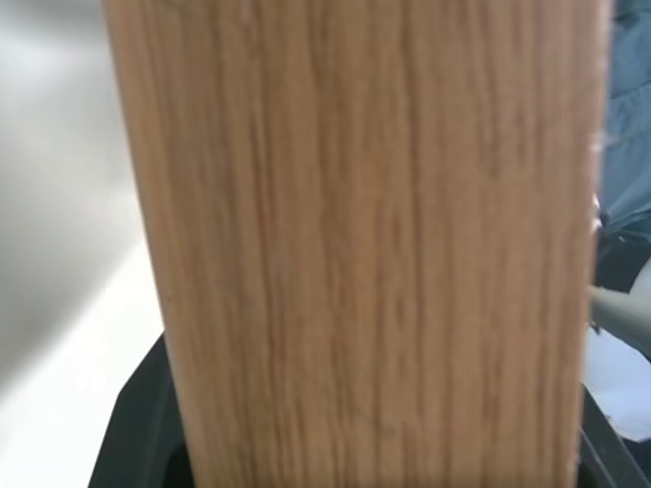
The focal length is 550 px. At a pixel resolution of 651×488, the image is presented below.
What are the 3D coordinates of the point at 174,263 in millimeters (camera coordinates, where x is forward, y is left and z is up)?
(54, 15, -2)

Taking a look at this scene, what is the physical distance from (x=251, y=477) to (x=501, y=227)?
0.119 feet

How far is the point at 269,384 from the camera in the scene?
0.181 ft

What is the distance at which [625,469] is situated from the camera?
6.8 cm

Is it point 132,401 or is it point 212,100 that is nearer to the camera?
point 212,100

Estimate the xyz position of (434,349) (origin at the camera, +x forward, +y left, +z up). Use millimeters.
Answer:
(55, -11, -10)

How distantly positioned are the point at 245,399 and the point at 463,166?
0.03 m

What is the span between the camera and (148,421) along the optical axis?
6.6cm

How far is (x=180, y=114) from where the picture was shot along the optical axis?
5.0 cm

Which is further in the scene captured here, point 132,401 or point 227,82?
point 132,401

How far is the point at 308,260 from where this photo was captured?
5.2 cm

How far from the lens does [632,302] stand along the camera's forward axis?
33.1 centimetres

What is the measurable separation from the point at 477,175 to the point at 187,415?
0.125ft

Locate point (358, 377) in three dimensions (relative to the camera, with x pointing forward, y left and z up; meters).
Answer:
(0.055, -0.003, -0.013)

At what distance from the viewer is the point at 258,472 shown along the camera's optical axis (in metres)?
0.06

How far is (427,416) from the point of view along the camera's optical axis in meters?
0.06

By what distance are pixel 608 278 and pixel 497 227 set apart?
1.079ft

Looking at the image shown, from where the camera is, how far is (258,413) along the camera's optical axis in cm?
5.6
